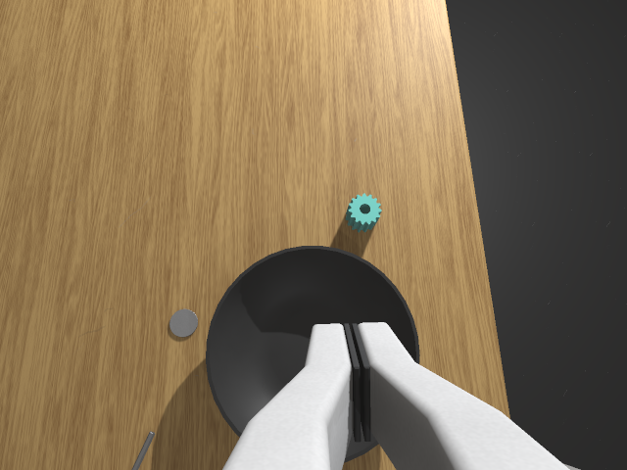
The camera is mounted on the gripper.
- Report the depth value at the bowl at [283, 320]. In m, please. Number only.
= 0.386
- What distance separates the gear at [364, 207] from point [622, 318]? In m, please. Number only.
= 1.168
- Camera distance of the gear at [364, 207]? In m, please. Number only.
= 0.411
